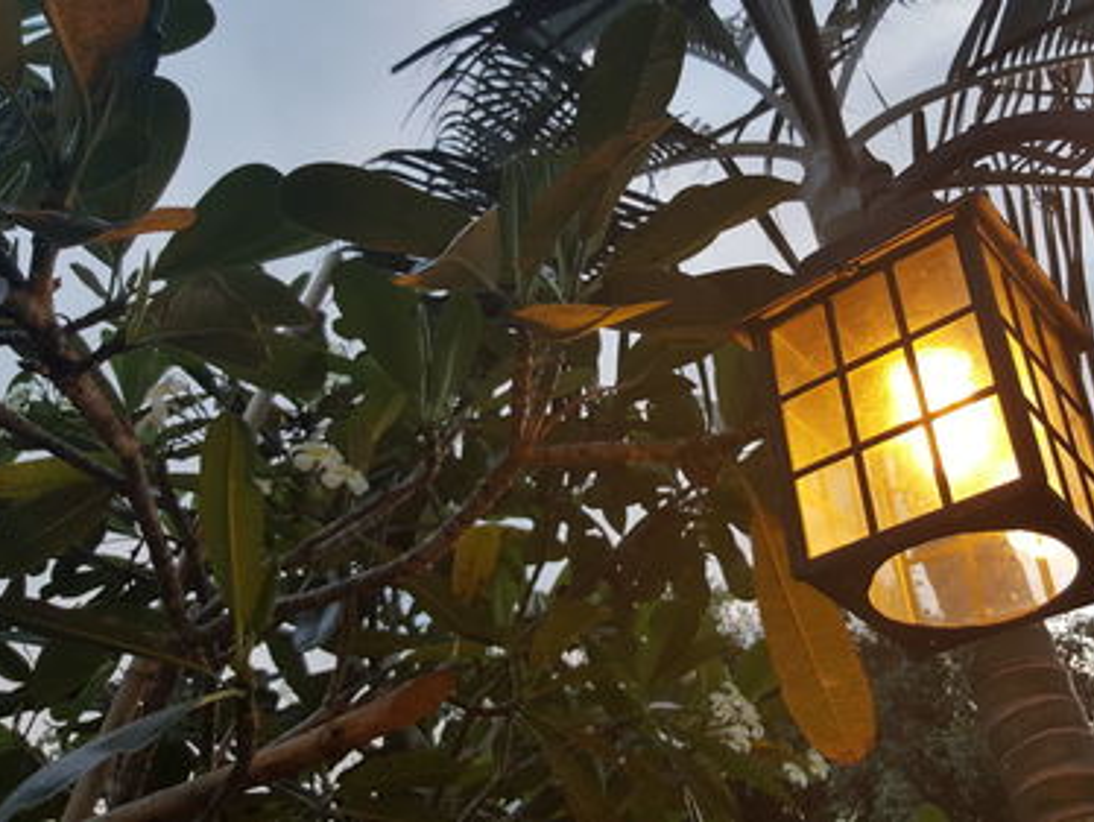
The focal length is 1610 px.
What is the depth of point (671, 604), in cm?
133.2
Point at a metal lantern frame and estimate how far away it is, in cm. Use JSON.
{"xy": [1016, 413], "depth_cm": 103.9}
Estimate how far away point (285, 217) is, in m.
0.952
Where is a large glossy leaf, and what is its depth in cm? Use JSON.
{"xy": [811, 647], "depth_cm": 116.1}
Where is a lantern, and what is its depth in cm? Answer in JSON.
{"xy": [943, 431], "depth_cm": 108.4}
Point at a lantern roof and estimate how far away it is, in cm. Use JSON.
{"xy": [911, 226], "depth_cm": 114.9}
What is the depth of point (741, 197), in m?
1.011
